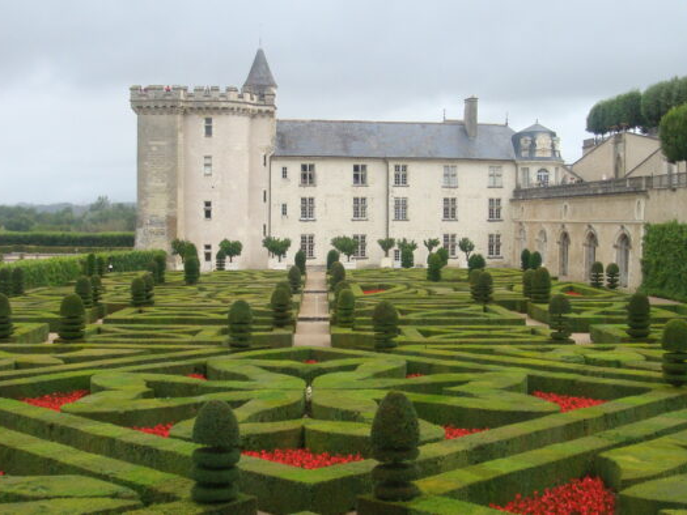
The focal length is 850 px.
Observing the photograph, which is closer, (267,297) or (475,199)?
(267,297)

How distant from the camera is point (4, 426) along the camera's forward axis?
12.9m

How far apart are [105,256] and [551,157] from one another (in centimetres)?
2926

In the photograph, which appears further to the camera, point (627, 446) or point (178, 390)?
point (178, 390)

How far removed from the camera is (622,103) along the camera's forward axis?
69.4 m

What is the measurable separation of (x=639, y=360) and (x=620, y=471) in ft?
23.5

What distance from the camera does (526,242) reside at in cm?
5340

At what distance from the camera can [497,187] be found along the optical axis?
185 feet

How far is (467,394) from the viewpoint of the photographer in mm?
14163

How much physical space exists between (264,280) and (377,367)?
2305 cm

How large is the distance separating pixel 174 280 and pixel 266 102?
17.3 metres

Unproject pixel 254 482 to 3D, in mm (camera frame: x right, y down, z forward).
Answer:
(-1041, 2642, 9993)

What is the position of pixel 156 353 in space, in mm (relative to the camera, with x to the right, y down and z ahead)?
(-3929, 2020, 17976)

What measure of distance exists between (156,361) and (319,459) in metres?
6.87

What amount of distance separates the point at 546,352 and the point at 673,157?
2294 centimetres

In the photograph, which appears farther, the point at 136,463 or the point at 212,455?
the point at 136,463

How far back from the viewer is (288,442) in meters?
11.7

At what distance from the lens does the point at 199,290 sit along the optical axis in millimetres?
33782

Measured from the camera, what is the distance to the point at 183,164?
52.4 meters

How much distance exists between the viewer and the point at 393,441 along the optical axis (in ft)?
28.6

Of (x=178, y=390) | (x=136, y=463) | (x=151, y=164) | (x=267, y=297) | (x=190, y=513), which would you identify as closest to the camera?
(x=190, y=513)

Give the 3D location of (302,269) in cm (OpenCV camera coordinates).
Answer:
(-201, 61, 4224)

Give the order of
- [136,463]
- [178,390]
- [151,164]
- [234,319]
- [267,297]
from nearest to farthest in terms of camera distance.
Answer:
[136,463], [178,390], [234,319], [267,297], [151,164]
